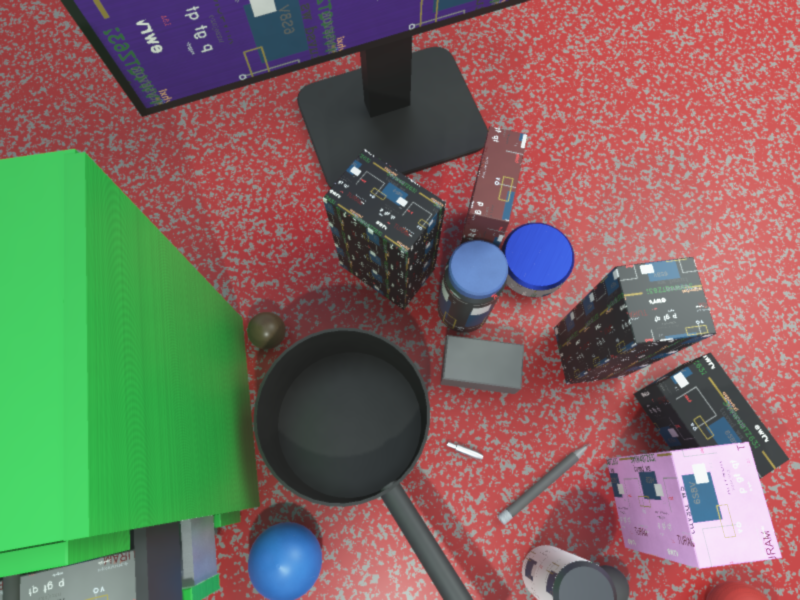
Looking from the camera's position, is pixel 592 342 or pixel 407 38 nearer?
pixel 592 342

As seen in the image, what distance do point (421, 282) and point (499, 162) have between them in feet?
0.612

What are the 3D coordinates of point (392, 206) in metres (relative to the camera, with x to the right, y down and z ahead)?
(-0.007, -0.086, 0.533)

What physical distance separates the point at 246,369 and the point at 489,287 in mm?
298

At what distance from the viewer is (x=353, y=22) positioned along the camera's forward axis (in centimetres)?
58.1

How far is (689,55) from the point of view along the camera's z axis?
79.9 cm

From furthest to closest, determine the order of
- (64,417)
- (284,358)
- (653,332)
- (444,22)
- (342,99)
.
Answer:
(342,99) → (444,22) → (284,358) → (653,332) → (64,417)

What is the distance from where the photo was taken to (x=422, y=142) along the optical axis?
0.745 metres

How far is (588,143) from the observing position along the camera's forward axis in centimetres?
75.7

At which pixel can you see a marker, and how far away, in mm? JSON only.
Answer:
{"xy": [541, 485], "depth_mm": 619}

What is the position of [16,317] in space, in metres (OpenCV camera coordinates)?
(-0.205, 0.009, 0.311)

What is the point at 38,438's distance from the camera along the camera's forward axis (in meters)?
0.292

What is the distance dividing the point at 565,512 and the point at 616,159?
1.444 ft

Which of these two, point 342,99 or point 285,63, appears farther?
point 342,99

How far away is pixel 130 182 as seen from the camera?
73.9 centimetres

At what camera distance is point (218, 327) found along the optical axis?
1.877ft

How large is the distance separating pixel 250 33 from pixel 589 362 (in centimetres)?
45.5

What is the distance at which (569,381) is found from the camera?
649 mm
